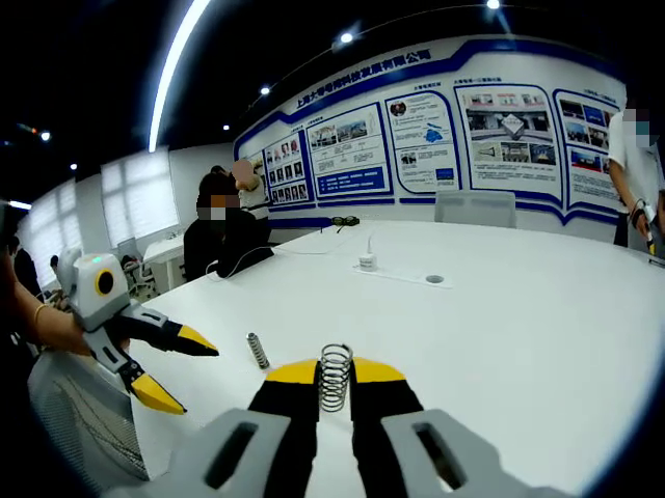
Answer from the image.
- depth at the point at (180, 279): 203 cm.
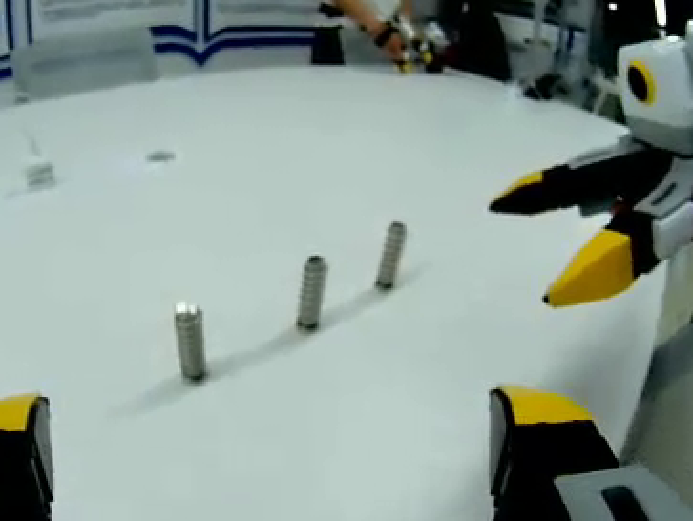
- depth at the point at (470, 510): 19 cm.
